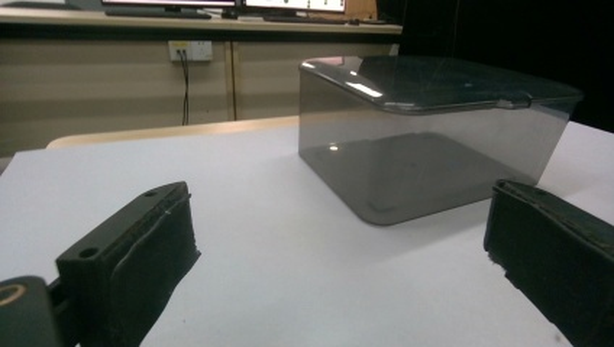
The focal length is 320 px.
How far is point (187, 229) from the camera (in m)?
0.086
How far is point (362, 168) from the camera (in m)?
0.247
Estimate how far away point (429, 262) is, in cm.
22.4
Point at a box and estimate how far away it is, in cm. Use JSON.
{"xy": [426, 136], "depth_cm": 22.5}
